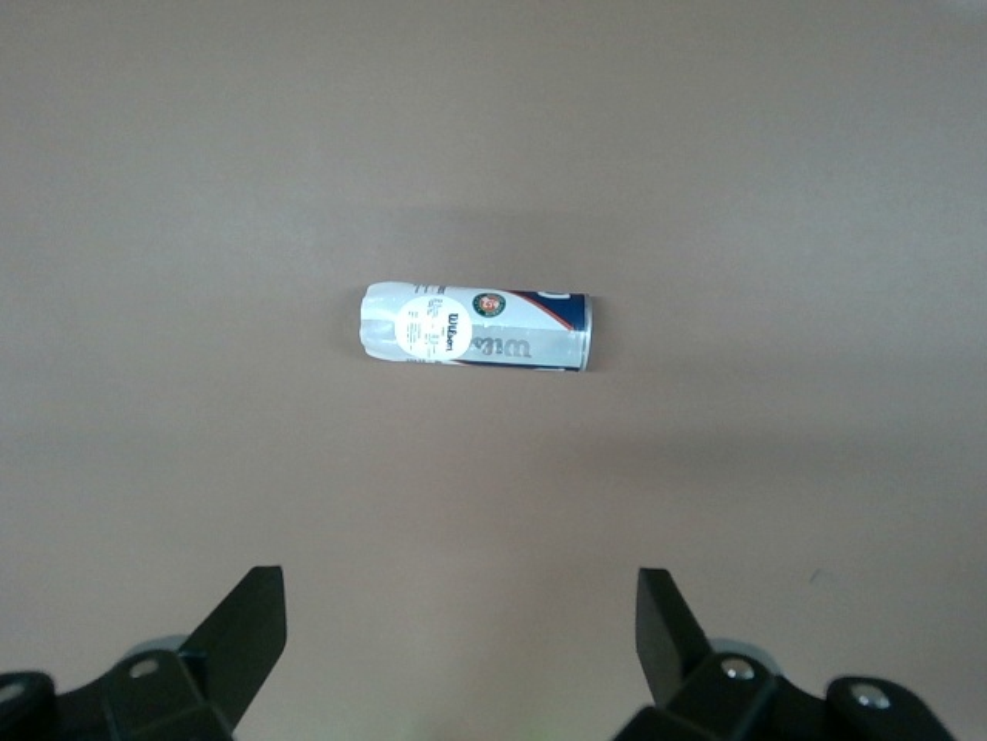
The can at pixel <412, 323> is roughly 69 millimeters across.
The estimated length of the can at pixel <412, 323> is 209 millimeters.
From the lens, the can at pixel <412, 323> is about 541 millimeters away.
